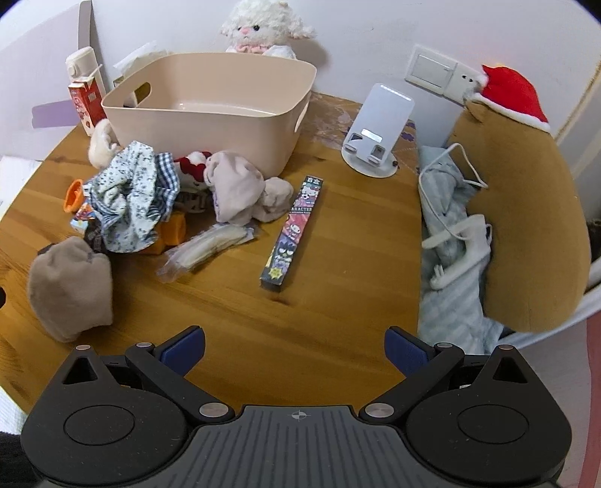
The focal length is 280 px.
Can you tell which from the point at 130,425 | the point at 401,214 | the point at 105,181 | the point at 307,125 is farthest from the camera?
the point at 307,125

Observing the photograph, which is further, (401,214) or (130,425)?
(401,214)

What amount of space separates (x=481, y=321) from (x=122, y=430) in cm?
45.4

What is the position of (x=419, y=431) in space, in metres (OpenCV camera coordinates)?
(0.025, 0.035, 0.049)

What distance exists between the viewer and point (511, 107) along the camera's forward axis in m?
0.304

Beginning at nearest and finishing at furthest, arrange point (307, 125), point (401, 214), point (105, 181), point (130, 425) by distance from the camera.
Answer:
point (130, 425), point (105, 181), point (401, 214), point (307, 125)

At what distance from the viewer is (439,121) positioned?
50.8 cm

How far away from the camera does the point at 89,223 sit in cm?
26.8

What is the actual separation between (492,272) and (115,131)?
0.620 meters

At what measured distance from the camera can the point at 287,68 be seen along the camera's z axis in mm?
371

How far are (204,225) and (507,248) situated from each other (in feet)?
1.451

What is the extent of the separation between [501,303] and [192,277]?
0.464 meters

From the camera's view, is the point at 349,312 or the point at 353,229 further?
the point at 353,229

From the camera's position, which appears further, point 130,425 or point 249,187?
point 249,187

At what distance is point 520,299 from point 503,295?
0.033 meters

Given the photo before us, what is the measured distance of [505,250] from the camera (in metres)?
0.367

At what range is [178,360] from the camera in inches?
3.88

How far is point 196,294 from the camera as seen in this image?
278 mm

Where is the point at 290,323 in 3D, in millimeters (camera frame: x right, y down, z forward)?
(-10, 57, 277)

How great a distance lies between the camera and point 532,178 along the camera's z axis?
30.5 cm

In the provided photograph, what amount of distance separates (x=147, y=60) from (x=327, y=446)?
649 mm

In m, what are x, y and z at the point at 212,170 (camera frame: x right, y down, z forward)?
(-0.094, -0.101, 0.283)

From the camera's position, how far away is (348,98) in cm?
52.3
